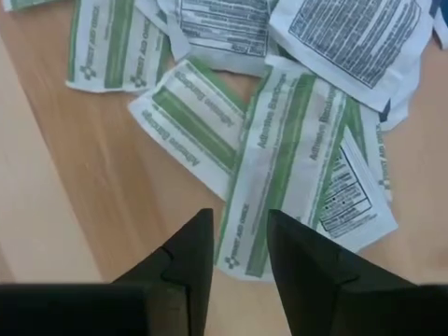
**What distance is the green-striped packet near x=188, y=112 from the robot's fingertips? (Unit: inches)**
1.8 inches.

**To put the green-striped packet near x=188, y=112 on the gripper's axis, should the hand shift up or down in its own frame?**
Up.

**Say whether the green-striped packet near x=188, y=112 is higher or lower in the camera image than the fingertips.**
Higher.

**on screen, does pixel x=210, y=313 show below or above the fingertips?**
Below.

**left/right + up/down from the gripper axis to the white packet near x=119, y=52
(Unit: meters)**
Left: 0.047 meters and up: 0.057 meters.

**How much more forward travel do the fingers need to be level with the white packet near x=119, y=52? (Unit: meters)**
0.029 meters.

